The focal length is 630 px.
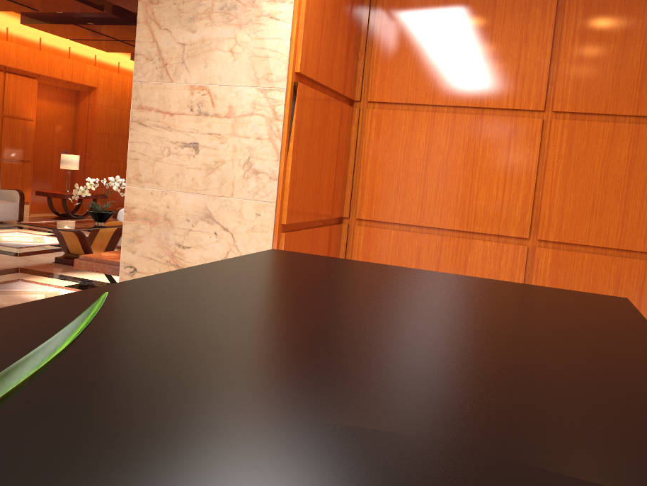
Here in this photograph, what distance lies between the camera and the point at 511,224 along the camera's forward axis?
4.00 metres

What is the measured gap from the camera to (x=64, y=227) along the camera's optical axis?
23.3ft

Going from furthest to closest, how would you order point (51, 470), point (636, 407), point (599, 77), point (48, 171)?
1. point (48, 171)
2. point (599, 77)
3. point (636, 407)
4. point (51, 470)

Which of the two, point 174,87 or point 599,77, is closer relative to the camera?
point 174,87

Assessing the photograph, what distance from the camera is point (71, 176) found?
1358cm

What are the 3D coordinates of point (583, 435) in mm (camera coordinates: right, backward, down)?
(256, -630, 189)

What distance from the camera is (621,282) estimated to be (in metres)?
3.82

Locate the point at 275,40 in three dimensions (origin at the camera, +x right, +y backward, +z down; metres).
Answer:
(-0.25, -3.22, -1.05)

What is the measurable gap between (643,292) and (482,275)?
937mm

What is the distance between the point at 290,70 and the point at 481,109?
56.4 inches

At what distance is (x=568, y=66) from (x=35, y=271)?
5.77 metres

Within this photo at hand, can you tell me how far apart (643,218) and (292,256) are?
2.86 metres

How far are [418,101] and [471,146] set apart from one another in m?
0.46

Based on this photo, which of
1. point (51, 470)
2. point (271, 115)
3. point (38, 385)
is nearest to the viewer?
point (51, 470)

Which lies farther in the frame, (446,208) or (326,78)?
(446,208)

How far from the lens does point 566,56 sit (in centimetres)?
382

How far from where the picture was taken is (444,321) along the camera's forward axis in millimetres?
1076

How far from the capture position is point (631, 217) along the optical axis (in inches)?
149

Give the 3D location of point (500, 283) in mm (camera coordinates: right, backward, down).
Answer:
(441, -1571, 101)

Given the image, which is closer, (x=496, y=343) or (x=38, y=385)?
(x=38, y=385)

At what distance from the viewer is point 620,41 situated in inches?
146

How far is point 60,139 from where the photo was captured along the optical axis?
517 inches

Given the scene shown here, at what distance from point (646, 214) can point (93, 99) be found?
12084 millimetres
